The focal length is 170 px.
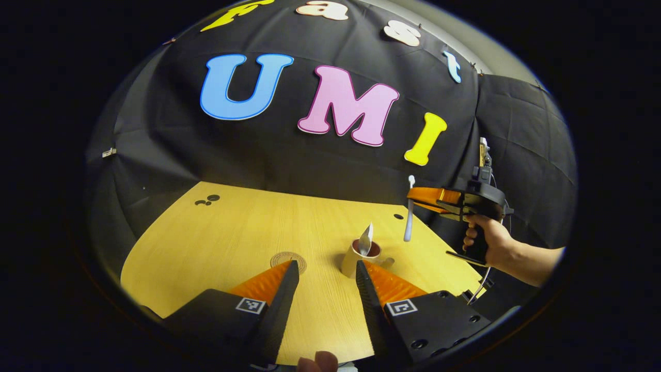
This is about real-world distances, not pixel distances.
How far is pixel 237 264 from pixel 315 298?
0.646 ft

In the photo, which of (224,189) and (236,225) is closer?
(236,225)

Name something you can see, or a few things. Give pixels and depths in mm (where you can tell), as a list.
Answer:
- toothpaste [365,238]: 328 mm
- round coaster [281,258]: 374 mm
- wooden desktop [258,228]: 459 mm
- white toothbrush [410,208]

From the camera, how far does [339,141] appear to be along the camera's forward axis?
2.010 ft

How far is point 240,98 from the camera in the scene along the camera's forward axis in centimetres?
41.9

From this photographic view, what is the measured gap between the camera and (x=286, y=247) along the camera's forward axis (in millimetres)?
419

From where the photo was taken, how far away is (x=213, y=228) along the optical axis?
1.263 feet

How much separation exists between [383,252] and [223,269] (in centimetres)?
46.9

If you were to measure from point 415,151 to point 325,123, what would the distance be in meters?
0.452

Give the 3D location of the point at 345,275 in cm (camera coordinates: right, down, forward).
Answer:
(3.9, 24.0, 36.3)

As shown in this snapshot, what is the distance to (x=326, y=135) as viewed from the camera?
589 millimetres

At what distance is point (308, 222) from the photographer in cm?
56.1

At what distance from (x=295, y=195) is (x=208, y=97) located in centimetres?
59.4

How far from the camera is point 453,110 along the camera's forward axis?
59.0 cm

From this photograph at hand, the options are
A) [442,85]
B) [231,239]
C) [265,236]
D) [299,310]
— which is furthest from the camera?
[442,85]

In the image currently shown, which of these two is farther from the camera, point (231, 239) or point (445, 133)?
point (445, 133)

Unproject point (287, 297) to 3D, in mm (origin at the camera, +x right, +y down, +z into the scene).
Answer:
(-30, 86, 92)

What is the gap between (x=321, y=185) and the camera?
0.733m
